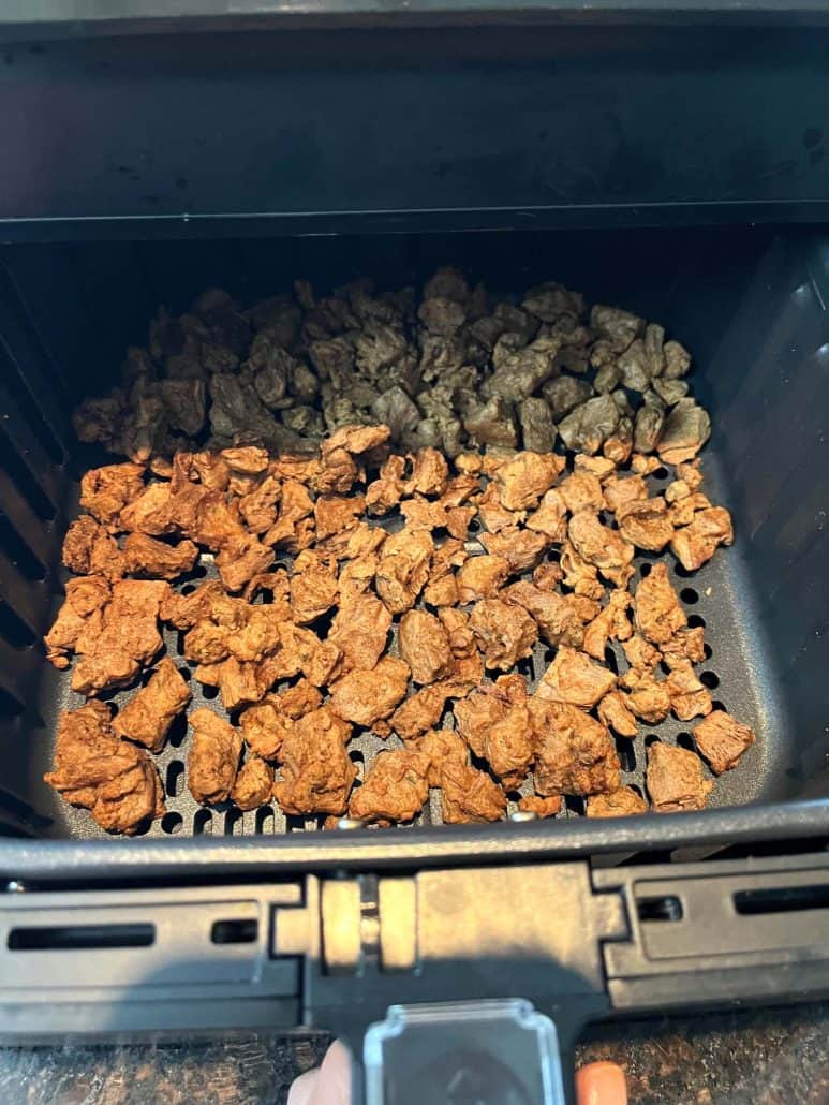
**Question:** Guess how far the perforated basket bottom at <716, 669> is from the lens.
[A] 19.2 inches
[B] 13.5 inches
**Answer:** B

**Question:** Looking at this photo, what's the depth of the pile of meat chunks at <383, 630>?
[A] 1.9 inches
[B] 6.8 inches
[C] 12.9 inches
[D] 3.6 inches
**Answer:** C

**Question:** So how far is the dark browned meat chunk at <104, 771> from the perforated basket bottom at <716, 669>?
[A] 4.2 inches
[B] 7.2 inches
**Answer:** B

**Question:** Guess how far the dark browned meat chunk at <104, 771> is from the lens.
[A] 23.6 inches
[B] 6.2 inches
[C] 12.1 inches
[D] 45.9 inches
**Answer:** C

